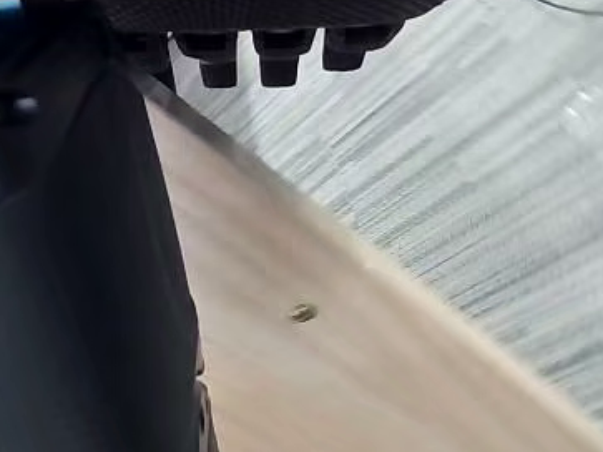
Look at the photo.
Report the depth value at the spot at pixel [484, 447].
0.295m
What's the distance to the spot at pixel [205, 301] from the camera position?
0.182m
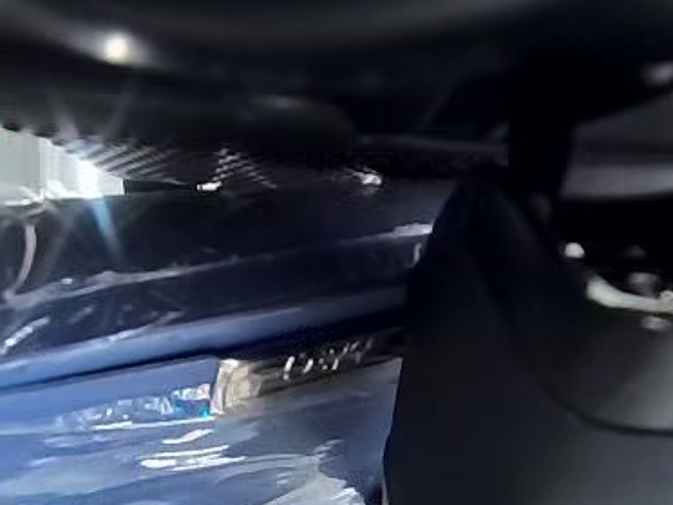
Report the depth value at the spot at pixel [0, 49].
0.052m
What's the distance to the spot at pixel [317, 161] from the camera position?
0.067m
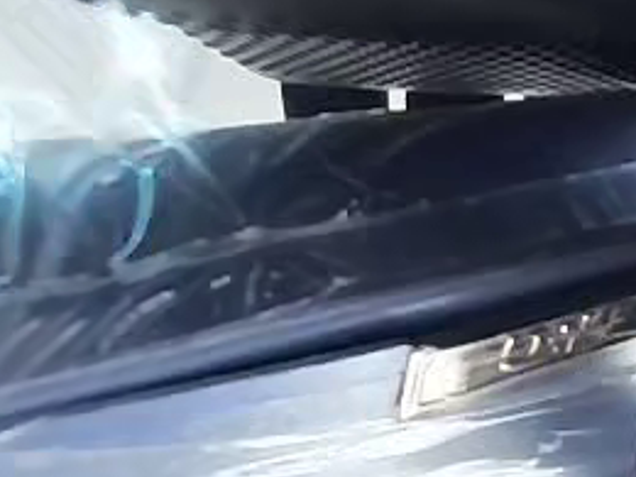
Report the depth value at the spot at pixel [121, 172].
0.070m
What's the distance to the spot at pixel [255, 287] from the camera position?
0.067m
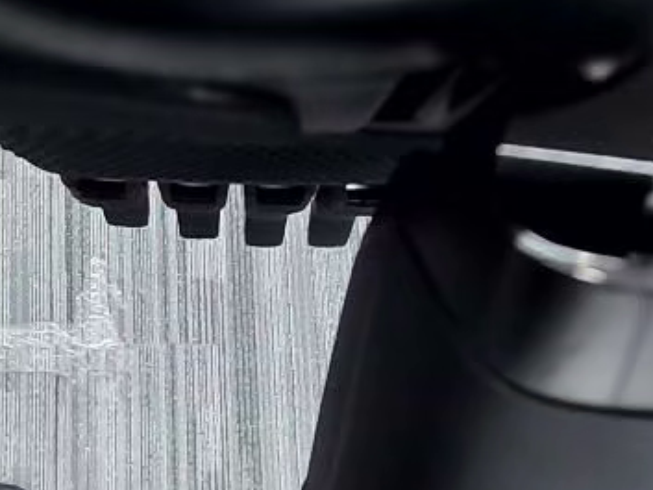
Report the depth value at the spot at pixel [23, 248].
0.555m
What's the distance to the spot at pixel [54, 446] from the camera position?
0.525m
